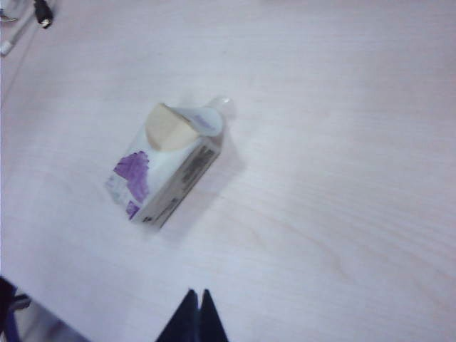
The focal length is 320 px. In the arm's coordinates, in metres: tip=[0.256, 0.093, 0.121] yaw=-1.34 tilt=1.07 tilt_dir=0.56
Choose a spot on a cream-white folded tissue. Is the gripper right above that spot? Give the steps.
Cream-white folded tissue: pixel (169, 127)
Going straight down, the gripper lands at: (304, 308)
Gap right in the picture ~ -0.074 m
Gap up in the picture ~ 0.110 m
Picture right, in the arm's axes = (cos(yaw), sin(yaw)) = (cos(-1.34), sin(-1.34)) = (0.229, -0.973)
Picture up, in the arm's axes = (-sin(yaw), cos(yaw)) = (0.973, 0.229)
Move = gap right * picture right + gap up * picture up = -0.074 * (0.229, -0.973) + 0.110 * (0.973, 0.229) = (0.090, 0.097) m
New position = tip + move = (0.256, 0.093) + (0.090, 0.097) = (0.346, 0.190) m
Length of the move = sqrt(0.090**2 + 0.097**2) = 0.132 m
Lined up (within 0.02 m)? 0.132 >= 0.02, so no
